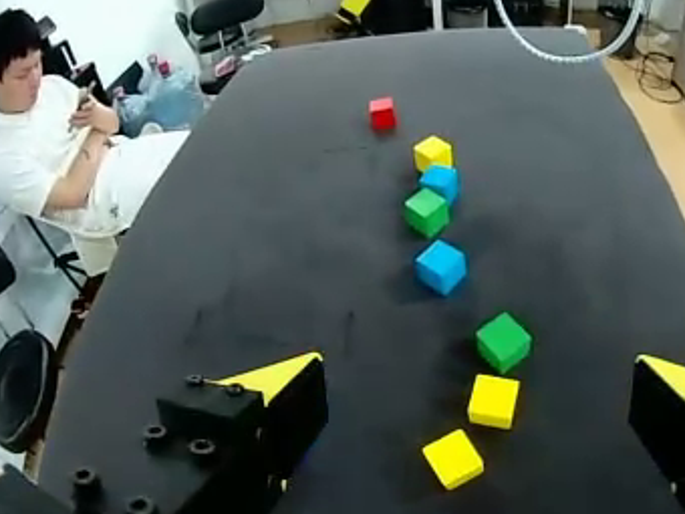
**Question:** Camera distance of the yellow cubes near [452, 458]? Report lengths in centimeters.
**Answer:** 24.9 cm

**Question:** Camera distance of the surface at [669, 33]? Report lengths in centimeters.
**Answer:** 185.2 cm

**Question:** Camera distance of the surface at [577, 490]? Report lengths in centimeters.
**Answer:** 22.9 cm

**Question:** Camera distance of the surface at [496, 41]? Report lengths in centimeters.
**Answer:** 64.6 cm

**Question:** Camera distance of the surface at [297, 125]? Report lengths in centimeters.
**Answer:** 59.9 cm

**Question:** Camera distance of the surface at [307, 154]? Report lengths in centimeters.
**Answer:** 54.8 cm

